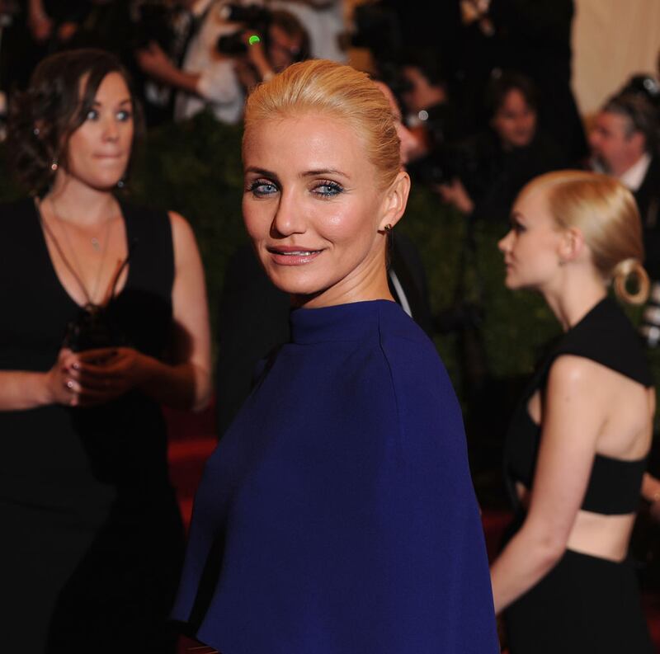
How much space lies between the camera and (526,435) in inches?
109

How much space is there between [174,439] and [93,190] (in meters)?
2.60

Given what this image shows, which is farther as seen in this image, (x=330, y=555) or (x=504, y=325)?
(x=504, y=325)

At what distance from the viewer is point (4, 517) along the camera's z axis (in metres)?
2.60

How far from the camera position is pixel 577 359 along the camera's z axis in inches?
103

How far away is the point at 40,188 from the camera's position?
2900mm

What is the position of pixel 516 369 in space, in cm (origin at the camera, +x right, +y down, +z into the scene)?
(99, 23, 554)

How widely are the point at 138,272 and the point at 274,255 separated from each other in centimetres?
129

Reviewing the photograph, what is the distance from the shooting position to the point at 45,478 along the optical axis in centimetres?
265

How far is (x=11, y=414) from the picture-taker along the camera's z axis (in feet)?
8.86

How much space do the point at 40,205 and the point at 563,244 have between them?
144 cm

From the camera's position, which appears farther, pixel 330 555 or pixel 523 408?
pixel 523 408

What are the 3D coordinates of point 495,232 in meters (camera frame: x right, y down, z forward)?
(0.86, -0.49, 5.42)

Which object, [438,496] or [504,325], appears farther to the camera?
[504,325]

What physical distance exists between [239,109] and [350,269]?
488cm

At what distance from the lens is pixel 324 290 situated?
1.65m

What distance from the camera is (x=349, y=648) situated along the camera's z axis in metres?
1.41

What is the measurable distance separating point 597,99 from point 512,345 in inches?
149

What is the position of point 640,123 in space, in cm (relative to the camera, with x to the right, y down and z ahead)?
(176, -116, 593)

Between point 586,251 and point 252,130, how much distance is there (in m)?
1.43

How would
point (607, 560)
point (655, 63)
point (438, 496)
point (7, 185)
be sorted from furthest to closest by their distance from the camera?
point (655, 63)
point (7, 185)
point (607, 560)
point (438, 496)

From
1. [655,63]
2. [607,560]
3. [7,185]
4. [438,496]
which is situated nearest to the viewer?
[438,496]

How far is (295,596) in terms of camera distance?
1.46 m
